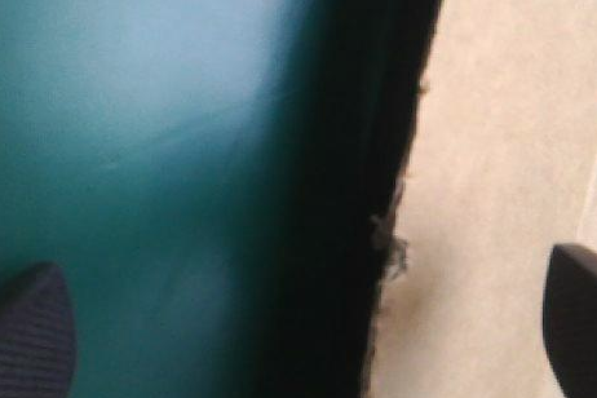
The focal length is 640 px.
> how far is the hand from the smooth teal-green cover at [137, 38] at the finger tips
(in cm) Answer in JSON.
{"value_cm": 6}
